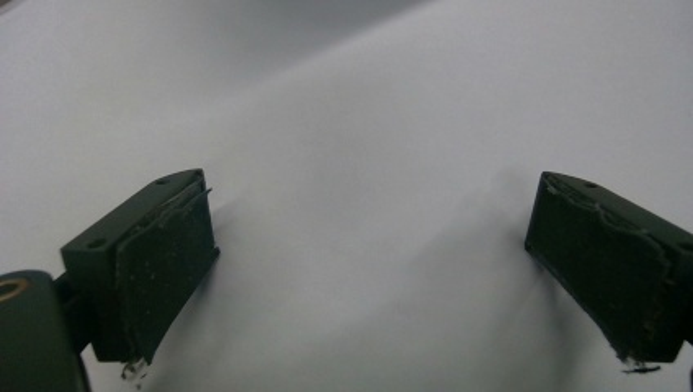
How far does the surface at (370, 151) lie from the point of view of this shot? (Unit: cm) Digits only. 11.2
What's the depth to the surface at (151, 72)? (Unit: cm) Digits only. 12.2
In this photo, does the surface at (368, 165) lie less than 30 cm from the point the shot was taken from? Yes
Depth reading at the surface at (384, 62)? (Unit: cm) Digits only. 12.5
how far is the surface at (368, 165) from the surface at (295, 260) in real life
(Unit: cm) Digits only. 3.6
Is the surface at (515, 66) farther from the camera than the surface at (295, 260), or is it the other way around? surface at (515, 66)
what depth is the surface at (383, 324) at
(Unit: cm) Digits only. 9.1
